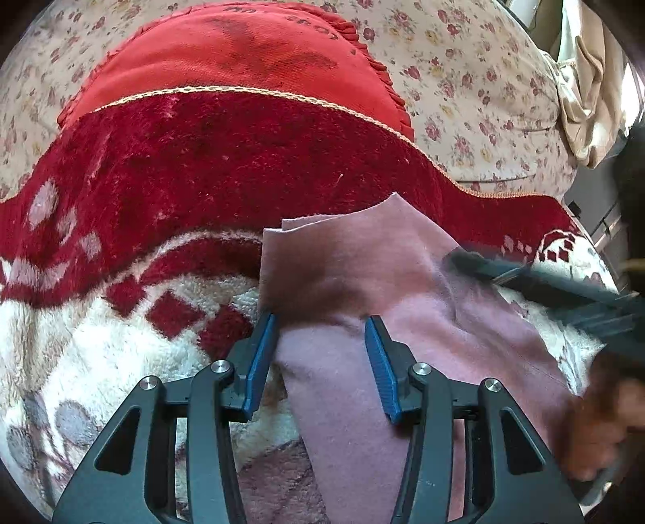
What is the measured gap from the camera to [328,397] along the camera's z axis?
93mm

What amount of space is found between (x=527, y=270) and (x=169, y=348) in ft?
0.59

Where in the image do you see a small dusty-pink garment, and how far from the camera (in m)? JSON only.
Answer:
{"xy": [363, 274], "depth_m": 0.129}

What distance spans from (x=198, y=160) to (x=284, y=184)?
4.8 cm

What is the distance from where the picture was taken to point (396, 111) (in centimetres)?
19.7

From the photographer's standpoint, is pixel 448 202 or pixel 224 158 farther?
pixel 448 202

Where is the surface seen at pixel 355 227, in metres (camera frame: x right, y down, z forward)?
(0.018, -0.019, 0.126)

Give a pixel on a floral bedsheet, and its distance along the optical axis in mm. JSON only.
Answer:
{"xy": [464, 81], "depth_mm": 290}

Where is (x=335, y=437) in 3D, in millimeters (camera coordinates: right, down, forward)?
(6, 69, 82)

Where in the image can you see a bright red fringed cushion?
[242,53]

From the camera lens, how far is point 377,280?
0.433ft

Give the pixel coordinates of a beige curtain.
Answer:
(589, 93)

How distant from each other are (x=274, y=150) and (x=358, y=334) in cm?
10.6

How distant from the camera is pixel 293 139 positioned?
0.13 meters

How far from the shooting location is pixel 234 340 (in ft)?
0.36

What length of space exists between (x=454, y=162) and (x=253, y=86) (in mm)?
300

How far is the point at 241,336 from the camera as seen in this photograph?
0.11 m

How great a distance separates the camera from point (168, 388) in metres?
0.07

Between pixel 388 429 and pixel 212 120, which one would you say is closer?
pixel 388 429

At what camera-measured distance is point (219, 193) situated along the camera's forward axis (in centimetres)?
11.3

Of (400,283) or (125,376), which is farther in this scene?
(400,283)
